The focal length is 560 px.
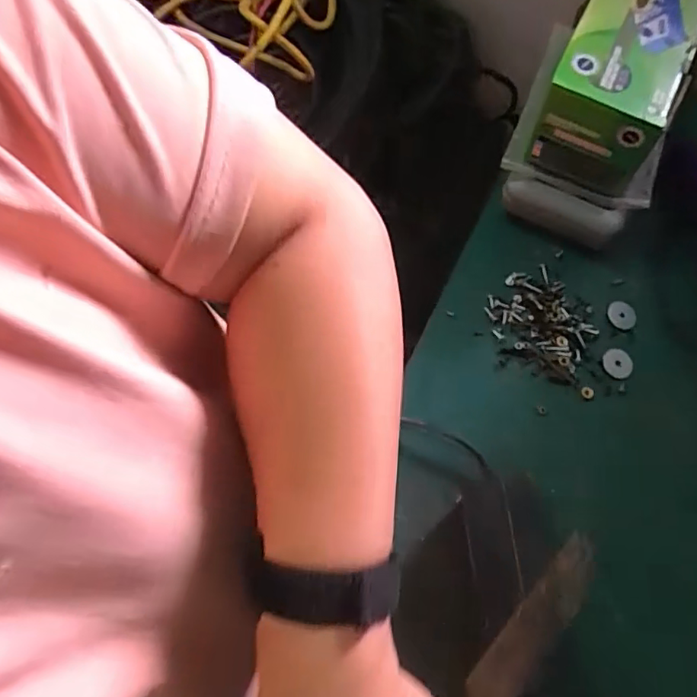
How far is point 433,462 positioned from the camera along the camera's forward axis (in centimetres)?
48.5

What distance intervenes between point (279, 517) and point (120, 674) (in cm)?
9.3

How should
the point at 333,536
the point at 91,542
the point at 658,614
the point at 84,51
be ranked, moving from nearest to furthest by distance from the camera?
the point at 84,51
the point at 91,542
the point at 333,536
the point at 658,614

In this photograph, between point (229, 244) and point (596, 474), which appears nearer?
point (229, 244)

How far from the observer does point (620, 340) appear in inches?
20.28

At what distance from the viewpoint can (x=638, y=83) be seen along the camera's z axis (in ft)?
1.457

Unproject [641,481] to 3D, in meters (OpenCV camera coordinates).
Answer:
(0.287, 0.131, 0.505)

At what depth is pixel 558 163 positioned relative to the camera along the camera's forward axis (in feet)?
1.701

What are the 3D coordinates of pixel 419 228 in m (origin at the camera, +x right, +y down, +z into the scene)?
(0.112, -0.182, 0.840)

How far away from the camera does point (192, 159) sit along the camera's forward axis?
0.212m

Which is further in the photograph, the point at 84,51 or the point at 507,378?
the point at 507,378

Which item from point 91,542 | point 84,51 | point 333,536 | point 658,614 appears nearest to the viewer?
point 84,51

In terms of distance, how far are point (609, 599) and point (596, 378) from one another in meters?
0.223

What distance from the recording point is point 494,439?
20.53 inches

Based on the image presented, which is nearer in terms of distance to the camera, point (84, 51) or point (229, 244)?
point (84, 51)

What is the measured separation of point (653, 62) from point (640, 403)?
299 mm

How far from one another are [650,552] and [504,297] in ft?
0.956

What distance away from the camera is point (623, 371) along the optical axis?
1.652 ft

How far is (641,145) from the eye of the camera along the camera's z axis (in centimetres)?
45.2

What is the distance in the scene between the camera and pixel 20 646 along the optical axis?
0.699 ft

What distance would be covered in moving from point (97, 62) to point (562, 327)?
44.3cm

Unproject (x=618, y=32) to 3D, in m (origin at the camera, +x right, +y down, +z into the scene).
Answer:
(0.236, -0.275, 0.464)

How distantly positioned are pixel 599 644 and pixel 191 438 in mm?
471
